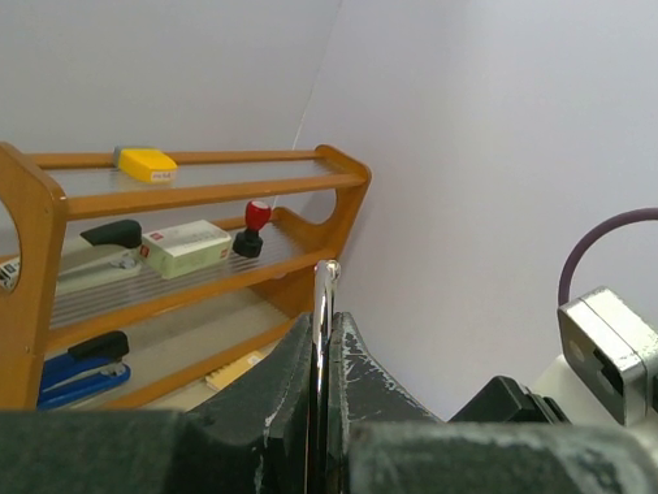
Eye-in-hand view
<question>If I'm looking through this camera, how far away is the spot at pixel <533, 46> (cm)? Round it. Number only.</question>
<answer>67</answer>
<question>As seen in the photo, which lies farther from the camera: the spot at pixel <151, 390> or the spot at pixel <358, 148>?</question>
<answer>spot at pixel <358, 148></answer>
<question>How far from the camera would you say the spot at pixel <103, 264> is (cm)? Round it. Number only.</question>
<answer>56</answer>
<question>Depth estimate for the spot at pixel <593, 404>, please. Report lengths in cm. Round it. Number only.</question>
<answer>21</answer>
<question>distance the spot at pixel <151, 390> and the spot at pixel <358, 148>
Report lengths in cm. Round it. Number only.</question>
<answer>49</answer>
